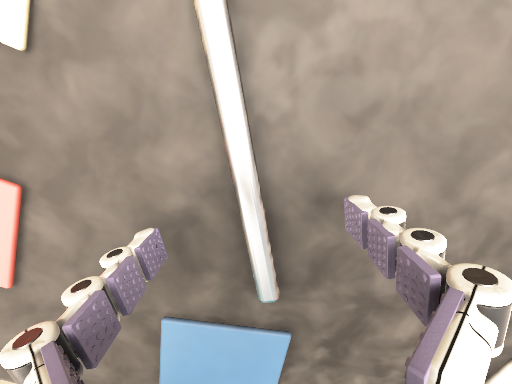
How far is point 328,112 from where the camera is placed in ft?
0.50

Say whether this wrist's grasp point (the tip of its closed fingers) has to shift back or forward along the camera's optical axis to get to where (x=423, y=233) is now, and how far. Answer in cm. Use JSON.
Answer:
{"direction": "back", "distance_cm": 5.6}

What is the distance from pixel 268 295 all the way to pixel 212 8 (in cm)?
18.9

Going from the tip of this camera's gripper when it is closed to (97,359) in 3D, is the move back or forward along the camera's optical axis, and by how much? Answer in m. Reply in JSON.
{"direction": "back", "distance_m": 0.060}

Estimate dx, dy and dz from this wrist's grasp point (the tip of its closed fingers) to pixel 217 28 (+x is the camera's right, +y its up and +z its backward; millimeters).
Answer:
(-18, 109, 25)

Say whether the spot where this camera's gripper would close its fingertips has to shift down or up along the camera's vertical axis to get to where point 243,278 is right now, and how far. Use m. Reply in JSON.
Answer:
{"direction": "down", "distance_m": 0.051}

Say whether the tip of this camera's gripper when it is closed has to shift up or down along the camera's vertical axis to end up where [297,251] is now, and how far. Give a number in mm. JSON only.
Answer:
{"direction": "down", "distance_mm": 26}

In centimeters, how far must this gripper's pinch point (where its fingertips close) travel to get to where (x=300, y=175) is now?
5.3

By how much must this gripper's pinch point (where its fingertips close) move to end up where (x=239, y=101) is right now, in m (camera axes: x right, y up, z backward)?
(-0.007, 0.076, 0.013)

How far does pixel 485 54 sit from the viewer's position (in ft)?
0.47

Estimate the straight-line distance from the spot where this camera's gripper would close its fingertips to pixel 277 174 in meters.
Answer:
0.04

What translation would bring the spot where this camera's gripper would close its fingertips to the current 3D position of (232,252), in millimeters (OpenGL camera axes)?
(-17, -27, -42)

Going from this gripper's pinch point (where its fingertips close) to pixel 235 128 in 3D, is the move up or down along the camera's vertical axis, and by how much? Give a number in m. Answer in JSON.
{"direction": "up", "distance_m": 0.061}

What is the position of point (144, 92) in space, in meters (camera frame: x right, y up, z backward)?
(-0.072, 0.064, -0.150)

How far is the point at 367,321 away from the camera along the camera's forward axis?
0.21 meters

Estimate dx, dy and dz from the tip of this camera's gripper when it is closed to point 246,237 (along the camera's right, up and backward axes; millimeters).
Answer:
(-4, -10, -19)

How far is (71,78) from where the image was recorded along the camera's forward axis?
0.15 m

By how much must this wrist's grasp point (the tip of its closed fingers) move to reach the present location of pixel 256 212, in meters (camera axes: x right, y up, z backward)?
(0.003, 0.009, -0.010)
